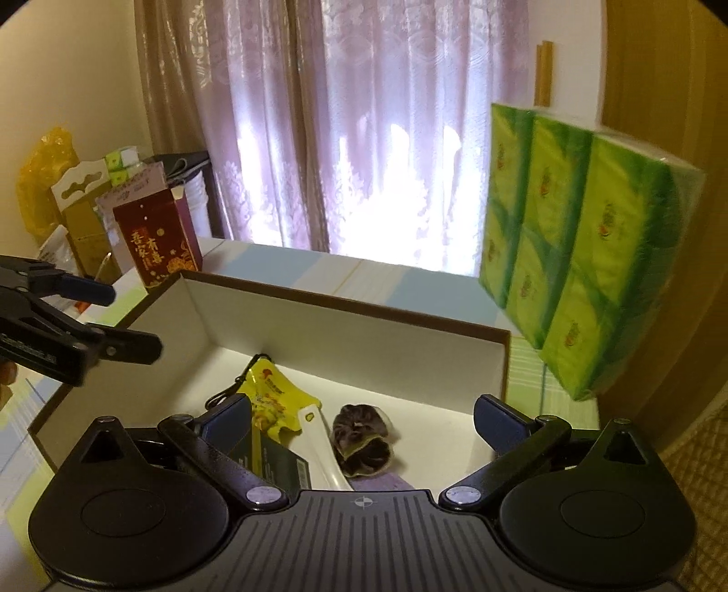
### I need to know: is the spot at <401, 252> over 2000 mm from the camera? Yes or no?
no

### Tell me the distance from the viewpoint to the spot at <542, 337>. No need to be exact.
It's about 357 mm away.

### Need to know if the spot at <369, 185> is further from the camera than the spot at <427, 110>. Yes or no?
yes

### Find the depth of the spot at <401, 307>. No need to be exact.
Maybe 452 mm.

### Is the spot at <272, 418> farther from the camera than the spot at <467, 42>, or is it the other way around?
Farther: the spot at <467, 42>

